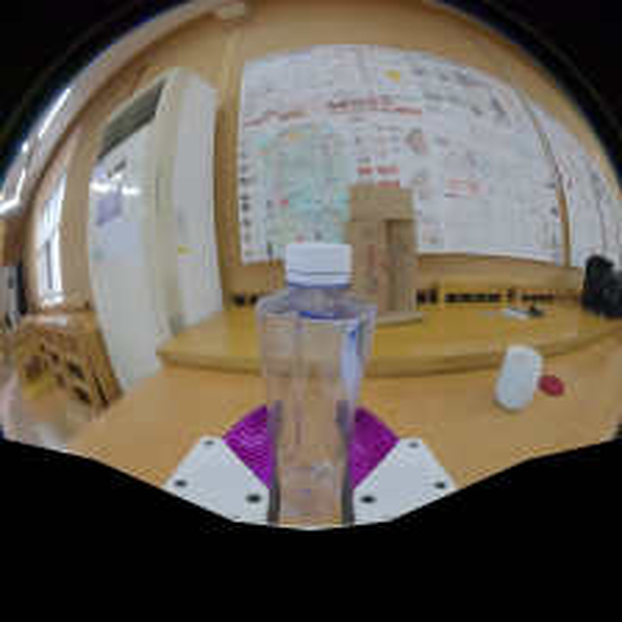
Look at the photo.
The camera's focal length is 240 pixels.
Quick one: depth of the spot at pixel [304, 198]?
about 88.1cm
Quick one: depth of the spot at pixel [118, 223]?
about 60.0cm
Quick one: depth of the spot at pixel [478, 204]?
about 74.7cm
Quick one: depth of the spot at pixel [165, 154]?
about 55.4cm
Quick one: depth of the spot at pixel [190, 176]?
about 70.7cm
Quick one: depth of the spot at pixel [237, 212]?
about 93.2cm
